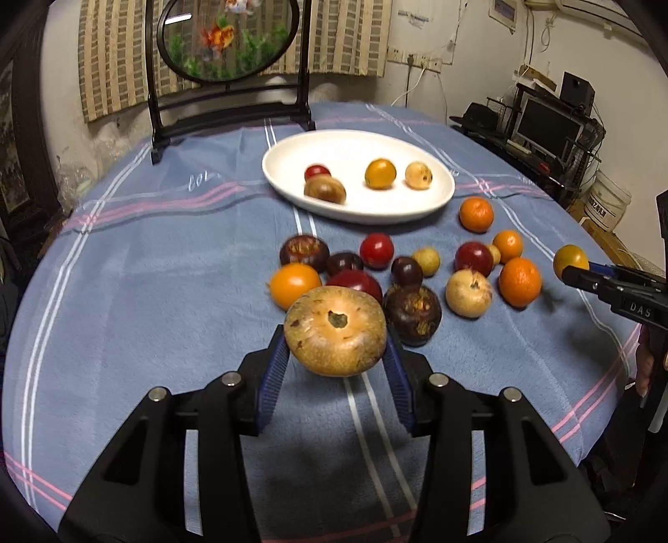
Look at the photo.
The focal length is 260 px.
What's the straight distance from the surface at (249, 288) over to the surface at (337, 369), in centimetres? ~12.8 cm.
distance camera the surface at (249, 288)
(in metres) ~0.201 m.
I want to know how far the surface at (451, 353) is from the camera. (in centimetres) ~16.8 cm.
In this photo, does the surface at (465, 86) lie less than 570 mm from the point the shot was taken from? No.
